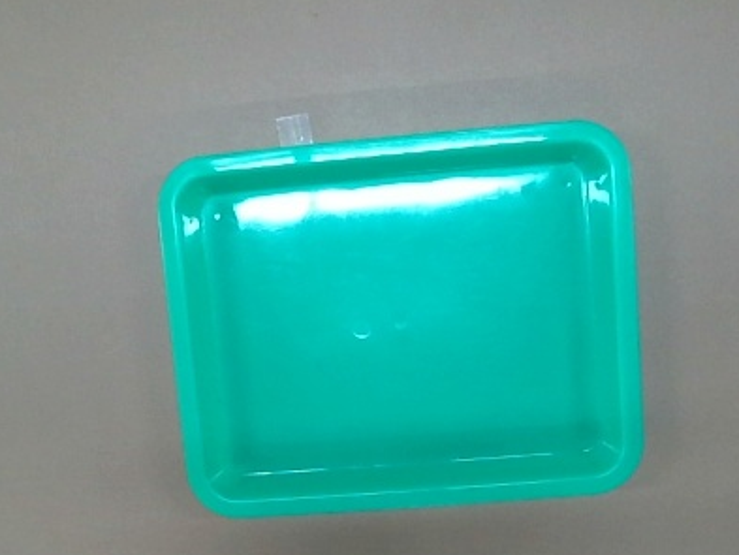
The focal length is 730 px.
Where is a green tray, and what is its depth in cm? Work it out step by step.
Location: (405, 313)
Endpoints: (173, 340), (636, 303)
Size in pixels = √((636 − 173)² + (340 − 303)²) = 464 px
Physical size ≈ 32.8 cm
Depth = focal length × physical size / size in pixels = 730 × 32.8 / 464 = 51.6 cm
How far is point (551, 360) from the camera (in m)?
0.54
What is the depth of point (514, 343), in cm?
53.8
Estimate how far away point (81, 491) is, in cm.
57.2
